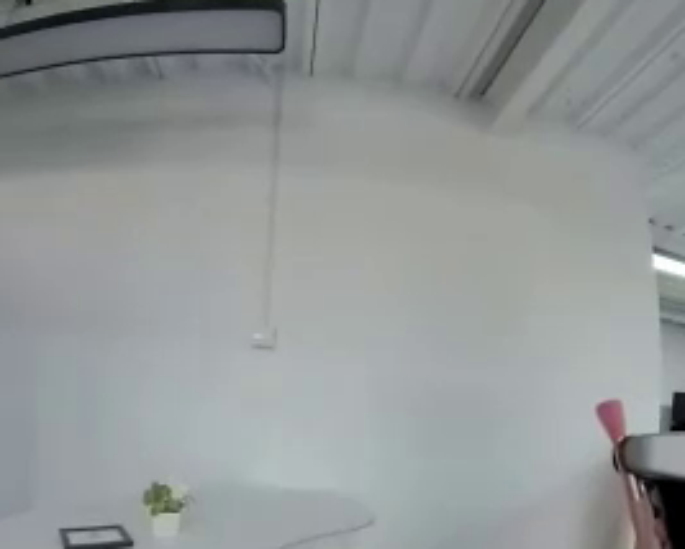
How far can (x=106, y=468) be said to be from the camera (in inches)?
47.18

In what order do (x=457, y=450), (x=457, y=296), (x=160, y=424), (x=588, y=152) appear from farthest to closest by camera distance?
(x=588, y=152) → (x=457, y=296) → (x=457, y=450) → (x=160, y=424)

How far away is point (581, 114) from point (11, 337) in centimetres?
306.2

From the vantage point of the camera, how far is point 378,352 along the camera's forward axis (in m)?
1.532

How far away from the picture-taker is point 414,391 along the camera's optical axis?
1.508 m

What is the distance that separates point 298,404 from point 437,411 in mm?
567

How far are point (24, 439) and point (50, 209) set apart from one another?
1.046m

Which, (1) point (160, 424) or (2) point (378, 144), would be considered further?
(2) point (378, 144)

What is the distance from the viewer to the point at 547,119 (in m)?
2.116

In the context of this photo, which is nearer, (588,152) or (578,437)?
(578,437)

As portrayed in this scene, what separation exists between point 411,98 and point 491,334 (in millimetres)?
1211

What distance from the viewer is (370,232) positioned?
5.548ft

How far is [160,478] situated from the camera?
1.228m

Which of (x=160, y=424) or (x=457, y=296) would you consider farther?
(x=457, y=296)

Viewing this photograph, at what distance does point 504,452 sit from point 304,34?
79.07 inches

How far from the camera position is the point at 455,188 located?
1.838 metres

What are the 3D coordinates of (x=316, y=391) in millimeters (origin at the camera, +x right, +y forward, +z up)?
(-93, 1443, -447)

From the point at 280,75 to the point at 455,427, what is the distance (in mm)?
1816

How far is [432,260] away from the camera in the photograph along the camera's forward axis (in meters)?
1.699

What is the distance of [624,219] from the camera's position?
78.83 inches

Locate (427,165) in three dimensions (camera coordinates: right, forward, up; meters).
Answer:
(0.394, 1.851, 0.511)

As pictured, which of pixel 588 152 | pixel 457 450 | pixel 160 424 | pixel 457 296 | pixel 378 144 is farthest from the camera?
pixel 588 152

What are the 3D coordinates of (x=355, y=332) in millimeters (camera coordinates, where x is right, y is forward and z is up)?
(54, 1542, -227)
